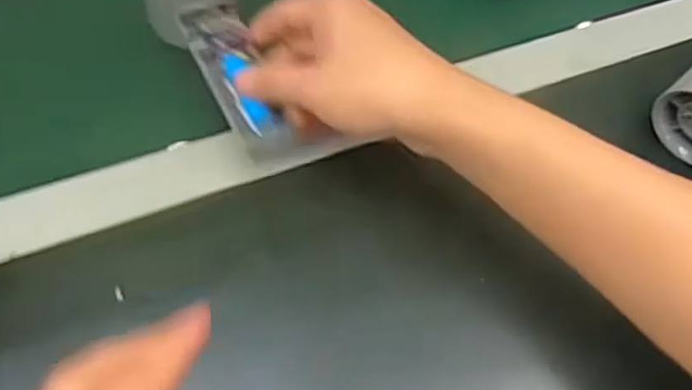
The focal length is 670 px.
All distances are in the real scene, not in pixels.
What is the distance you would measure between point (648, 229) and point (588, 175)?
0.035 meters

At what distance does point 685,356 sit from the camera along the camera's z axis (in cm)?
29.3

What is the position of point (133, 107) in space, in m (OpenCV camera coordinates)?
(-0.239, -0.103, 0.805)

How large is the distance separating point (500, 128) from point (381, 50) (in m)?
0.078

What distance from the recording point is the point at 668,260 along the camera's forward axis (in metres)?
0.283

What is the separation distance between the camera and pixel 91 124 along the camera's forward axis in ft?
2.527

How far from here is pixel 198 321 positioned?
250mm

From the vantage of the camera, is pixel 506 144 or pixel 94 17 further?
pixel 94 17

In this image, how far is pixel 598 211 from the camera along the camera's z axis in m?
0.294

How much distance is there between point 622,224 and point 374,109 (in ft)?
0.421

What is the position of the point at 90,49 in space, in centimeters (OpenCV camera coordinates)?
(-27.0, -15.8, 75.1)

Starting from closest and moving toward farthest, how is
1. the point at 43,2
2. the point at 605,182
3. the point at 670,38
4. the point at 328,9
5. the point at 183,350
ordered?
the point at 183,350, the point at 605,182, the point at 328,9, the point at 670,38, the point at 43,2

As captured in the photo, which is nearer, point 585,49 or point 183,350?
point 183,350

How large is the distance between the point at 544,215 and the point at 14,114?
1.896 ft

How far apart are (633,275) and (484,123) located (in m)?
0.097

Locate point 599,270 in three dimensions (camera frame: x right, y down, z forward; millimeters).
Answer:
(119, 35, 305)

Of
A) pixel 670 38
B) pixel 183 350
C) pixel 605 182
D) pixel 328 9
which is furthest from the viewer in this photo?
pixel 670 38

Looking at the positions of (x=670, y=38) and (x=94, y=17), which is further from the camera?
(x=94, y=17)

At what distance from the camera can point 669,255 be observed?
0.925 ft

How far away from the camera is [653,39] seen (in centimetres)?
45.0

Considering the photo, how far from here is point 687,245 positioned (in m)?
0.276

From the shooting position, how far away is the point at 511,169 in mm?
305

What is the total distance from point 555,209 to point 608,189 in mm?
27
